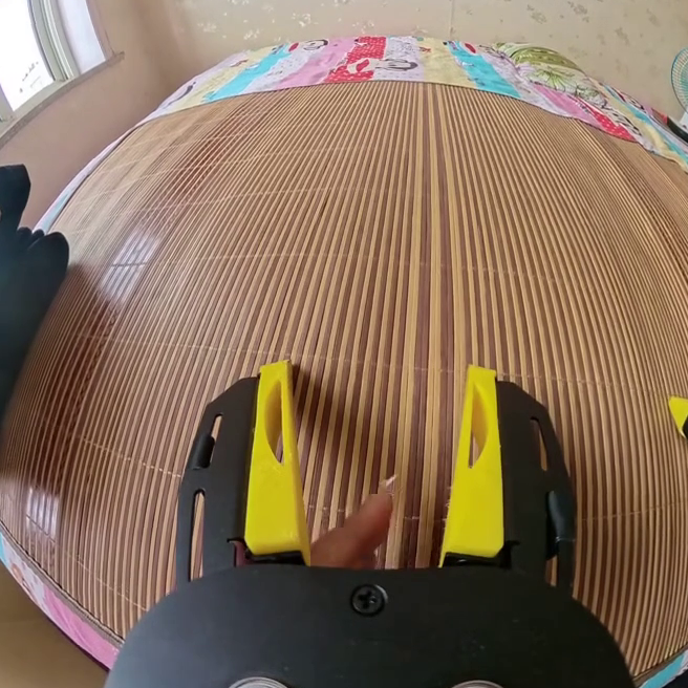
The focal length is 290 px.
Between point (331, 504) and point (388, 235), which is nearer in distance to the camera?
point (331, 504)

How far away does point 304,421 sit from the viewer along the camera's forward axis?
0.585 feet

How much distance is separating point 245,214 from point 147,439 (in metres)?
0.228

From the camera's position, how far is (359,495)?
0.154 metres

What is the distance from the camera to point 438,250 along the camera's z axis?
235 mm

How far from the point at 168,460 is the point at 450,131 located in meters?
0.497

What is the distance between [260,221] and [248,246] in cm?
3.5

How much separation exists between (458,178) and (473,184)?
17 mm

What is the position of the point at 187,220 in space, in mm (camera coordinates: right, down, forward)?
(-179, -140, 298)

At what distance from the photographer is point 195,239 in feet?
0.913

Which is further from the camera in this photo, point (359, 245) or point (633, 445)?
point (359, 245)

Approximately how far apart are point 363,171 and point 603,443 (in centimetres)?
34.1

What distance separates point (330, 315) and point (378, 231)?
95mm

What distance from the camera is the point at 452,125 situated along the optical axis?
355 mm

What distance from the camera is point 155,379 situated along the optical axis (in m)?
0.210

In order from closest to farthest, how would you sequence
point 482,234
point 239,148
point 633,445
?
point 633,445, point 482,234, point 239,148

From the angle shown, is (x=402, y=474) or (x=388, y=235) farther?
(x=388, y=235)

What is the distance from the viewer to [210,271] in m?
0.253

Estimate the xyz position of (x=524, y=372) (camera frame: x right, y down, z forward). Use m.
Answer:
(0.123, 0.018, 0.176)

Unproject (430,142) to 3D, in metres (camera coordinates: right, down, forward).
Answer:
(0.104, -0.268, 0.329)

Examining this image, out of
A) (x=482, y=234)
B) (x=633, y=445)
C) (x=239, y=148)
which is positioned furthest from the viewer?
(x=239, y=148)

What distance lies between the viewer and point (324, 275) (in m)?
0.233

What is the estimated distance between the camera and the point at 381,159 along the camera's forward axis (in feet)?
1.020
